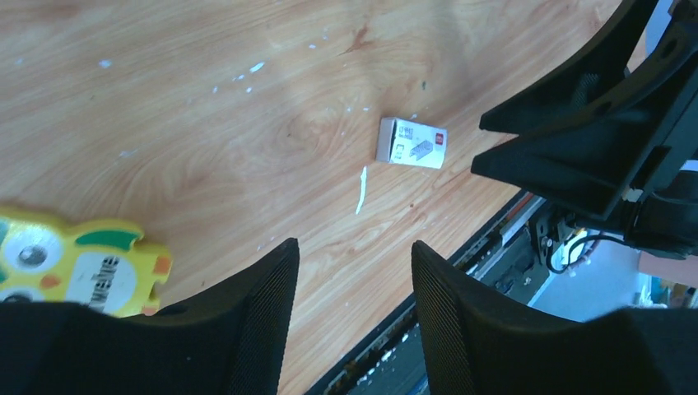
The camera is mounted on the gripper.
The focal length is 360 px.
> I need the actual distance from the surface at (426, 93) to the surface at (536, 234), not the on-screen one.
239 millimetres
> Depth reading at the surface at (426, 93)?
276 millimetres
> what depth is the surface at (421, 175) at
289 millimetres
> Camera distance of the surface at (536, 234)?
411 millimetres
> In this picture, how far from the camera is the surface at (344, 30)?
224 millimetres
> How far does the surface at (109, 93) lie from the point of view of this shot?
159 millimetres
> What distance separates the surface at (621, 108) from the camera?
166 millimetres
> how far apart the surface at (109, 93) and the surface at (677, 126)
259 millimetres
